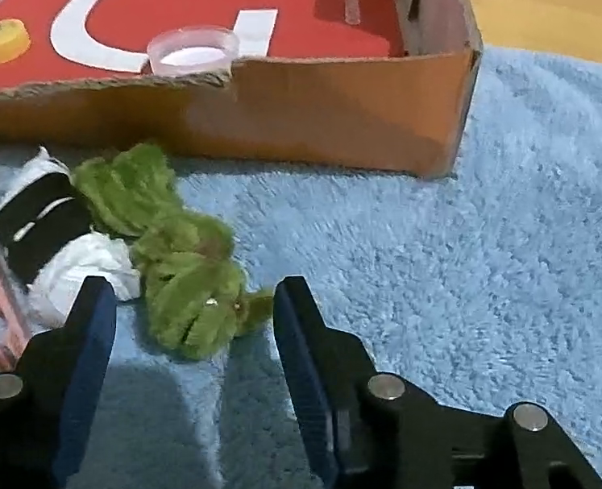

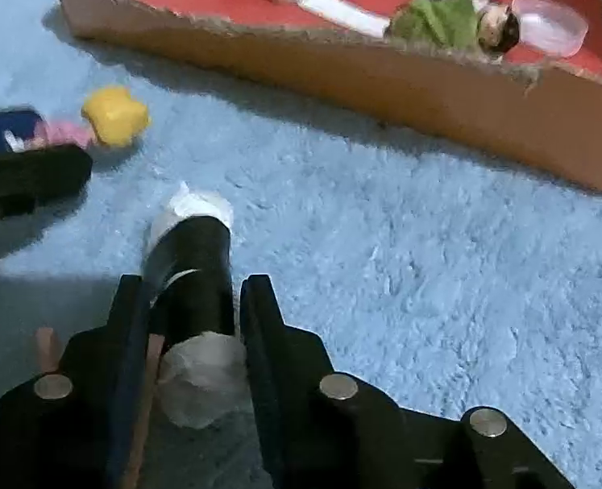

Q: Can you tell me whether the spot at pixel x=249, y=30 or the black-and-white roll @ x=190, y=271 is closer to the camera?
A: the black-and-white roll @ x=190, y=271
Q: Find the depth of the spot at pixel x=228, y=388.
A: 101 millimeters
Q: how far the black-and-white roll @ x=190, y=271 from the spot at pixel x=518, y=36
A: 170 millimeters
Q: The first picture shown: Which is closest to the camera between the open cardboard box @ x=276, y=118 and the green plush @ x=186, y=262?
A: the green plush
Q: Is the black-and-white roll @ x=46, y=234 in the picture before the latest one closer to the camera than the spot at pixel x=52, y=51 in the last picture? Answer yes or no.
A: yes
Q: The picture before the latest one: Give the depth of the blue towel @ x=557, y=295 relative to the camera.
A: 154 millimeters
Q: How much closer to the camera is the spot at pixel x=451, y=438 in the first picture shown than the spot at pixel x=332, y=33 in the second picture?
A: 61 millimeters
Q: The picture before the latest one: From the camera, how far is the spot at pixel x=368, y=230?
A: 167 millimeters
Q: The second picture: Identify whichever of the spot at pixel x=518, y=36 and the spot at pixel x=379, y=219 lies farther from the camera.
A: the spot at pixel x=518, y=36
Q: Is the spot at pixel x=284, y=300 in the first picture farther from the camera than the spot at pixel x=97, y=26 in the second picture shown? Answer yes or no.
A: no
